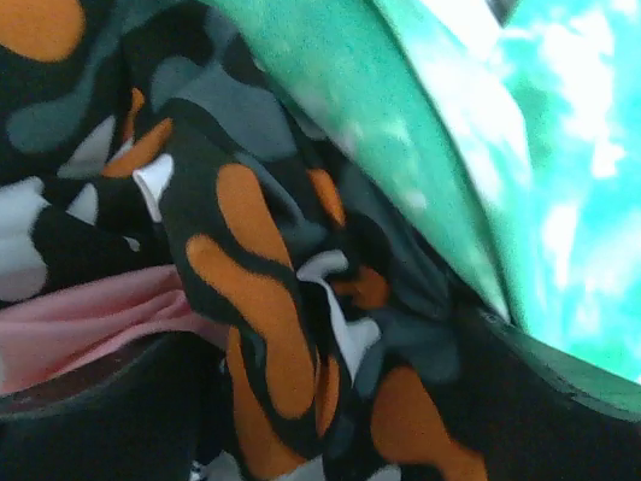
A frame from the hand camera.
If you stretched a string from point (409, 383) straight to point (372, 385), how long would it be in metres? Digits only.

0.009

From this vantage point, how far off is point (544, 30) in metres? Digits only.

0.170

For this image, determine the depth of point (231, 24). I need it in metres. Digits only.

0.121

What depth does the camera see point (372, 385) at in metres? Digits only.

0.123

